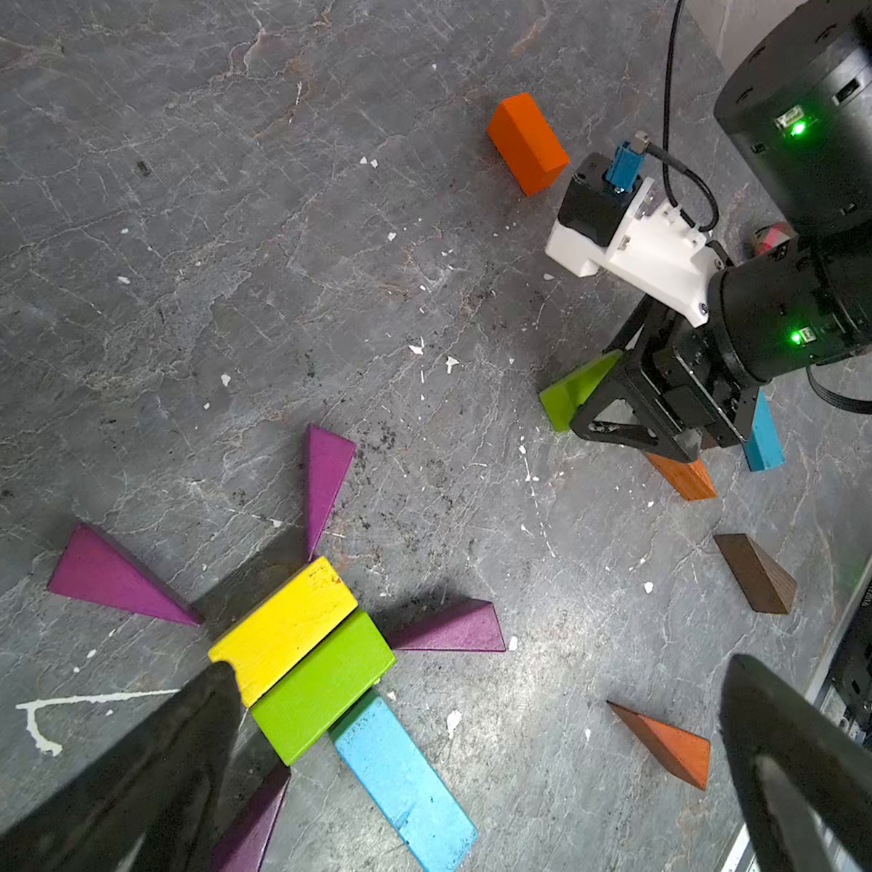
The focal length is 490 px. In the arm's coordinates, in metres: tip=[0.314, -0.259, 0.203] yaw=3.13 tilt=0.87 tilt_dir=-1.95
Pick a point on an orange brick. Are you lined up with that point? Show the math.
Orange brick: pixel (525, 142)
Going straight down, the gripper lands at: (351, 635)
Offset right in the image ≈ 0.097 m
Offset up in the image ≈ 0.309 m
Image right, in the arm's axes = (cos(yaw), sin(yaw)) = (cos(3.13), sin(3.13)) = (-1.000, 0.012)
Image up, in the arm's axes = (-sin(yaw), cos(yaw)) = (-0.012, -1.000)
Move = offset right · image right + offset up · image up = 0.097 · (-1.000, 0.012) + 0.309 · (-0.012, -1.000) = (-0.101, -0.308) m
New position = tip + move = (0.314, -0.259) + (-0.101, -0.308) = (0.213, -0.567) m
Distance to move = √((-0.101)² + (-0.308)²) = 0.324 m
Lined up (within 0.02 m)? 0.324 ≥ 0.02, so no
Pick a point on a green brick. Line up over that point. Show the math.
Green brick: pixel (321, 683)
Going straight down, the gripper lands at: (351, 635)
Offset right in the image ≈ -0.012 m
Offset up in the image ≈ -0.019 m
Image right, in the arm's axes = (cos(yaw), sin(yaw)) = (cos(3.13), sin(3.13)) = (-1.000, 0.012)
Image up, in the arm's axes = (-sin(yaw), cos(yaw)) = (-0.012, -1.000)
Move = offset right · image right + offset up · image up = -0.012 · (-1.000, 0.012) + (-0.019) · (-0.012, -1.000) = (0.012, 0.019) m
New position = tip + move = (0.314, -0.259) + (0.012, 0.019) = (0.326, -0.240) m
Distance to move = √(0.012² + 0.019²) = 0.022 m
Lined up before the move (within 0.02 m)? 0.022 ≥ 0.02, so no
